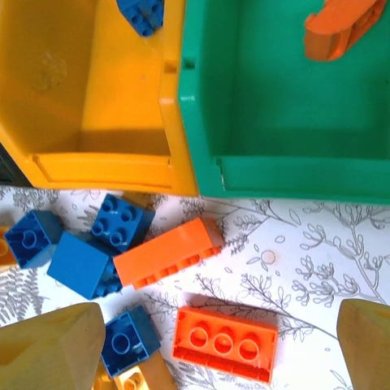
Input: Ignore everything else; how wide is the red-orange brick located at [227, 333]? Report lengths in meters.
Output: ~0.034 m.
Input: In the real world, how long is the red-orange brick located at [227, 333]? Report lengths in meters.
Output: ~0.065 m.
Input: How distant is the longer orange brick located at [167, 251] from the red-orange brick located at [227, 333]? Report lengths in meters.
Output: ~0.062 m.
